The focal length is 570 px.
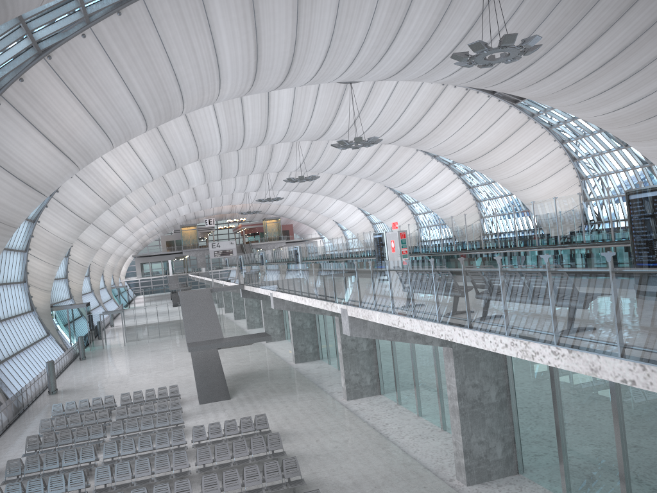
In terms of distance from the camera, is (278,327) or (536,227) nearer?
(536,227)

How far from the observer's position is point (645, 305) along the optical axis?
527 centimetres

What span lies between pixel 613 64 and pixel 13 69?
32077mm

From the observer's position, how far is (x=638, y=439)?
440 inches

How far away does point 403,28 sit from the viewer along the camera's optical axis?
2980 centimetres

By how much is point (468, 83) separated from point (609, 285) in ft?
116

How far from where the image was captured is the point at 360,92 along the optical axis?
4566 centimetres

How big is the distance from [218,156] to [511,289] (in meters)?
57.3

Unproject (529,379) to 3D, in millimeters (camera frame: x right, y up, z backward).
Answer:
(5082, -3358, -14422)

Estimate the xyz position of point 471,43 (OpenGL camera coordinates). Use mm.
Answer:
(6036, 8520, -23948)

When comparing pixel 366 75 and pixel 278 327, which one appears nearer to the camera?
pixel 366 75

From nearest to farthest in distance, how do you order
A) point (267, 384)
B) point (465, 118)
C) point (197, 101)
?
1. point (267, 384)
2. point (197, 101)
3. point (465, 118)

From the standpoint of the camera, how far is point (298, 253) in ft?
111

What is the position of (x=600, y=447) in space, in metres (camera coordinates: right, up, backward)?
(5.83, -4.30, -12.19)

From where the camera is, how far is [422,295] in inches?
387

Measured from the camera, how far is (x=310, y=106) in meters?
46.0

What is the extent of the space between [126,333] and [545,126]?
4116 cm

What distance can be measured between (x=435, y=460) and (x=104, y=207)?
37189 millimetres

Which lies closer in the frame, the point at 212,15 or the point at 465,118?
the point at 212,15

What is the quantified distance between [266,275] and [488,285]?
17429 millimetres

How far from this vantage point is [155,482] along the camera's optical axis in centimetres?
1601

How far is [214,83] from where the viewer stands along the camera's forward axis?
29202 mm

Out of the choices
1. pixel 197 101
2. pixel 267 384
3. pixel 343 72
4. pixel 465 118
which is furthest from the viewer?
pixel 465 118
